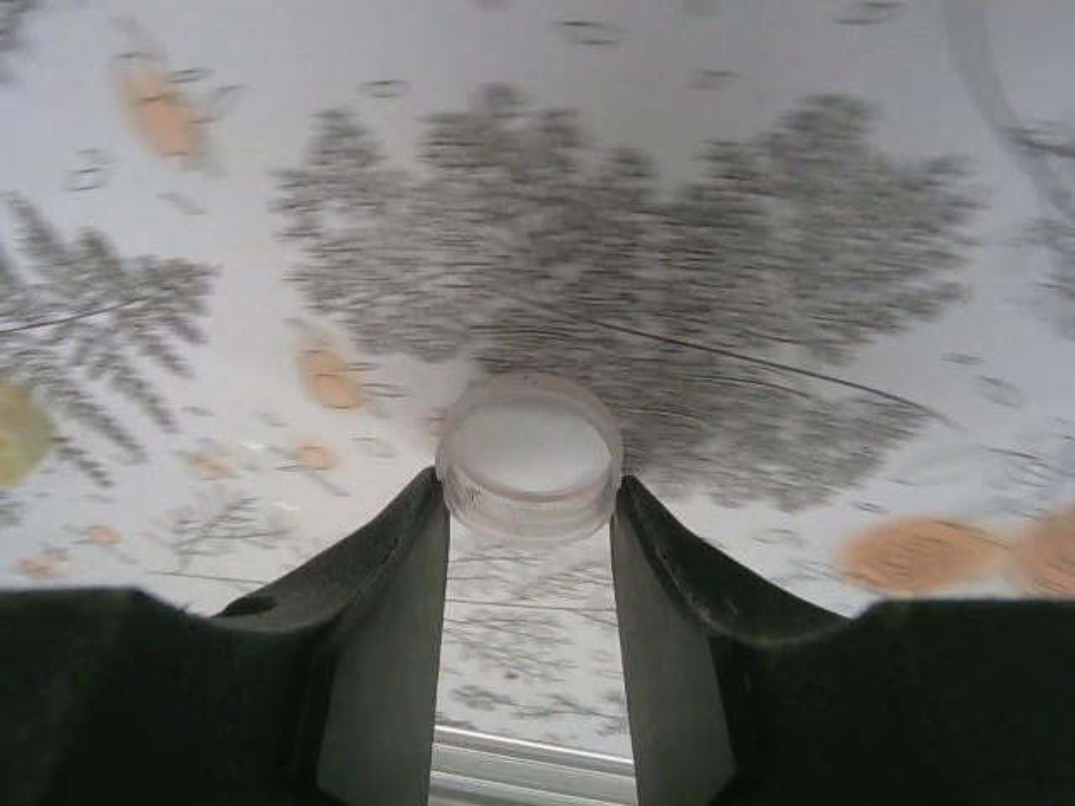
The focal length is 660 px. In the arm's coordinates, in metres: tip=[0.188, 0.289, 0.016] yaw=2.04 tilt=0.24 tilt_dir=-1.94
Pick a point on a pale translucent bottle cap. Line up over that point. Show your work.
Pale translucent bottle cap: pixel (529, 459)
Going straight down, the gripper lands at: (533, 485)
Offset right in the image ≈ 0.000 m
Offset up in the image ≈ 0.013 m
Image right, in the arm's axes = (cos(yaw), sin(yaw)) = (cos(2.04), sin(2.04)) = (-0.452, 0.892)
Image up, in the arm's axes = (-sin(yaw), cos(yaw)) = (-0.892, -0.452)
Move = offset right × image right + offset up × image up = 0.000 × (-0.452, 0.892) + 0.013 × (-0.892, -0.452) = (-0.012, -0.006) m
Target = tip + move = (0.188, 0.289) + (-0.012, -0.006) = (0.176, 0.283) m
Distance to move = √((-0.012)² + (-0.006)²) = 0.013 m
Lined up before moving (within 0.02 m)? 0.013 < 0.02, so yes
